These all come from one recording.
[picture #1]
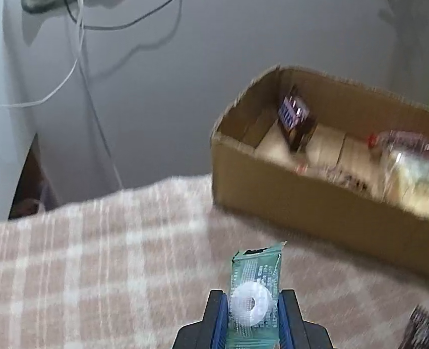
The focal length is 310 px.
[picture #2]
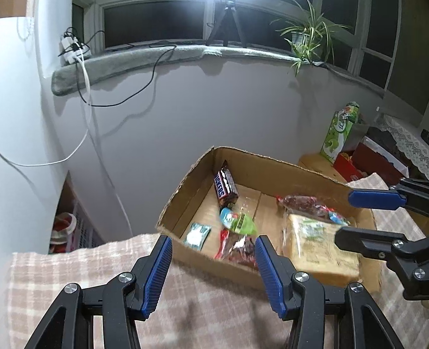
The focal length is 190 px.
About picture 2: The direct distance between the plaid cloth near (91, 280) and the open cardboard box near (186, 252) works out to 134 mm.
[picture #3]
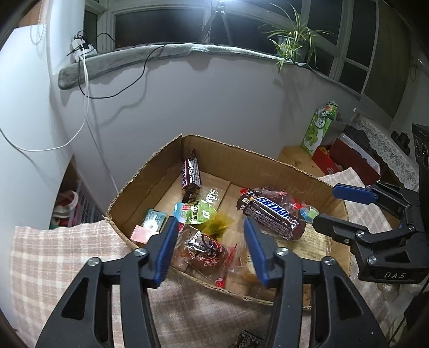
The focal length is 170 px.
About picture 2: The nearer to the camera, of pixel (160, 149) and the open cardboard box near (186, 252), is the open cardboard box near (186, 252).
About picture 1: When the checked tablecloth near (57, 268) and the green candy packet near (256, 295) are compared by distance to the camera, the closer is the green candy packet.
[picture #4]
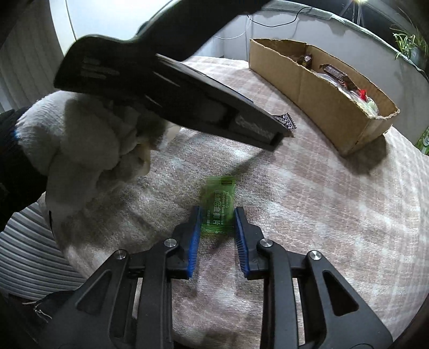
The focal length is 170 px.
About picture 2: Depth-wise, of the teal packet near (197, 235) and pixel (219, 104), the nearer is the teal packet near (197, 235).
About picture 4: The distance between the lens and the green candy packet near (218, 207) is 121 mm.
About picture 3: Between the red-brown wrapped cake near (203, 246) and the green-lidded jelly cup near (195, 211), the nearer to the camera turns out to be the red-brown wrapped cake.
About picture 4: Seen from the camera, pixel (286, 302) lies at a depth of 39 mm.
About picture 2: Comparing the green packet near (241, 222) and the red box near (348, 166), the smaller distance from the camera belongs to the green packet.
